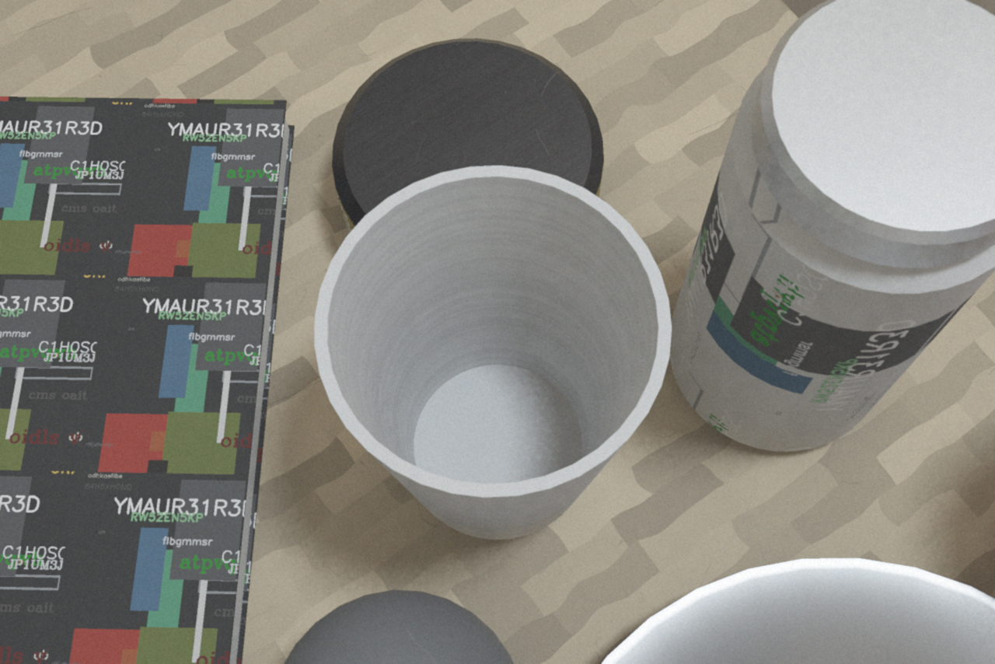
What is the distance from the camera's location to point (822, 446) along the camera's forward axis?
37.1 cm

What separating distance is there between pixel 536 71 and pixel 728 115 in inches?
2.98

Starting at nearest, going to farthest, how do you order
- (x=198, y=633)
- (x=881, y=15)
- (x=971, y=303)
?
(x=881, y=15) → (x=198, y=633) → (x=971, y=303)

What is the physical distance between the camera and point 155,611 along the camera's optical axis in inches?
13.34

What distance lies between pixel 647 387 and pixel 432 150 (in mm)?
133

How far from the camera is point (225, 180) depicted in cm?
38.9

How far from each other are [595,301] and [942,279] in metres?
0.094

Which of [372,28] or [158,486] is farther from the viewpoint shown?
[372,28]

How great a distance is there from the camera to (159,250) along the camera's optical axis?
1.248 ft

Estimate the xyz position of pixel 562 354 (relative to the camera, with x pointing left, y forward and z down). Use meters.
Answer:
(-0.019, 0.356, 0.007)

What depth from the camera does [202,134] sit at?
1.299 ft

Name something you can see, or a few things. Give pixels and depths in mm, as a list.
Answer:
- cup (493, 342): 365 mm

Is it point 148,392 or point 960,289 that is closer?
point 960,289

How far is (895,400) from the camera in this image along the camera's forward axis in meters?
0.377

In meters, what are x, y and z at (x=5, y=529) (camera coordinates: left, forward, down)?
(0.142, 0.348, 0.057)

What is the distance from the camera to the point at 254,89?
0.422m

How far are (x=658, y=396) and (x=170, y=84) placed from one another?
0.664ft

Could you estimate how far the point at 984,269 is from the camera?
25.5 centimetres
